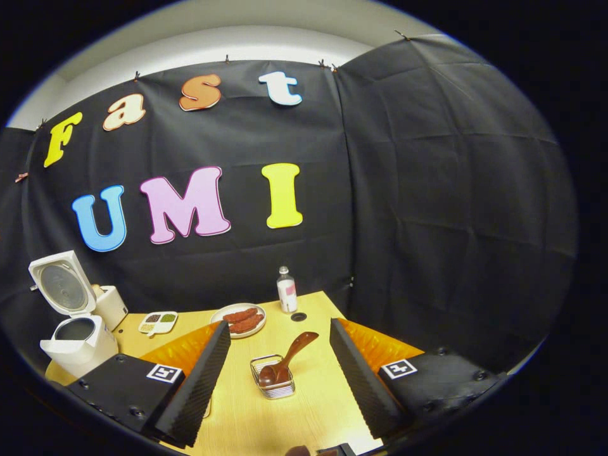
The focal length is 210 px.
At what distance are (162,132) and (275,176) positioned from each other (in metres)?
0.566

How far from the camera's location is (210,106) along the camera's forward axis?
684 millimetres

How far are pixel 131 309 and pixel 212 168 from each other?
872 mm

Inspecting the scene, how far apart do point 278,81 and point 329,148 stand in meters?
0.503

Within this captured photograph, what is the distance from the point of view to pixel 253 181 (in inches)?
31.60

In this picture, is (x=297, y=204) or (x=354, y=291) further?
(x=354, y=291)

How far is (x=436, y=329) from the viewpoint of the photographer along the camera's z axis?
63.7 centimetres

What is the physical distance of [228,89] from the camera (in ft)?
2.297

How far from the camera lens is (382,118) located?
2.513 ft

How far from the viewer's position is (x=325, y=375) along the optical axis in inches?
14.03

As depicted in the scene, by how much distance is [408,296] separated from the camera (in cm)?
77.4

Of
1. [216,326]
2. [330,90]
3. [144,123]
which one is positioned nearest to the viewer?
[216,326]

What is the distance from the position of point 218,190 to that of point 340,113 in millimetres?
791

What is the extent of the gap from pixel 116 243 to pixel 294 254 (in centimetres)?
82.7

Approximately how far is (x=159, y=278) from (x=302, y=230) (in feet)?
2.271

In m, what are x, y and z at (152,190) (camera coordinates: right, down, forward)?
(-0.611, -0.183, 0.649)

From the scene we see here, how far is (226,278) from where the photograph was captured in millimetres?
808

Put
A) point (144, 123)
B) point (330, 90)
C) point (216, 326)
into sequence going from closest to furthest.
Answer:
point (216, 326) < point (144, 123) < point (330, 90)

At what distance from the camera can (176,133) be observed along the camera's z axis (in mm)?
649

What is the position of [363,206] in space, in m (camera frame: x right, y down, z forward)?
(0.287, -0.114, 0.937)

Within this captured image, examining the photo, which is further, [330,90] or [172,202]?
[330,90]

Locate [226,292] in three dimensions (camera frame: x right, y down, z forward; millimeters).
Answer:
(-338, 329, 815)

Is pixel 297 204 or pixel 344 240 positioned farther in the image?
pixel 344 240
